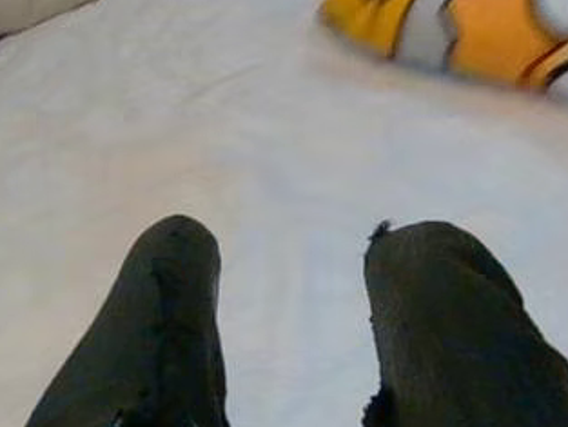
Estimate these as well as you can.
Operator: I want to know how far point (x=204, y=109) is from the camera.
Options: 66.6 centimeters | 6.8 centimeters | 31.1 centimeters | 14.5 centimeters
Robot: 66.6 centimeters
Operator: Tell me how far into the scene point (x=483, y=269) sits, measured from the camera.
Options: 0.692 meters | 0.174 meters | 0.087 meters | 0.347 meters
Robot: 0.087 meters
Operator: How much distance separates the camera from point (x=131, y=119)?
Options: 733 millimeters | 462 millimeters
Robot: 733 millimeters
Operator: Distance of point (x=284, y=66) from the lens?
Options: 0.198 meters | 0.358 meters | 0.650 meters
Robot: 0.650 meters
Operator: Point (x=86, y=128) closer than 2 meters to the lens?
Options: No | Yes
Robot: Yes
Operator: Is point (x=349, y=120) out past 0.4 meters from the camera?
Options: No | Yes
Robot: Yes
